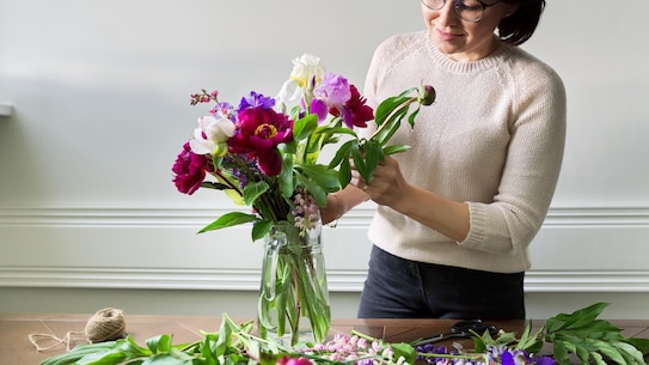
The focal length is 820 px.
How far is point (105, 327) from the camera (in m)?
1.44
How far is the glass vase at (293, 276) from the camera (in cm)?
127.3
